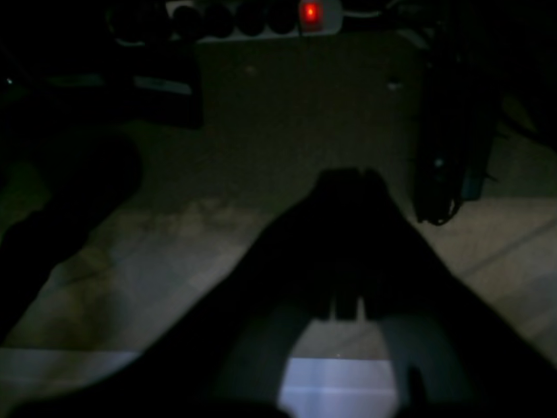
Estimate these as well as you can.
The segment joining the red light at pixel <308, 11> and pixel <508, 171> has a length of 50 cm.
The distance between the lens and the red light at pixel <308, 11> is 42 cm.
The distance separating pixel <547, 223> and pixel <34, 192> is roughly 110 cm.
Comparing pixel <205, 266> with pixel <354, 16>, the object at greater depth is pixel <205, 266>.
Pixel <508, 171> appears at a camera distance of 65 cm.
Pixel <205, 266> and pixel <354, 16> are 65 cm apart.
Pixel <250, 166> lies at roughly 72 cm from the camera.
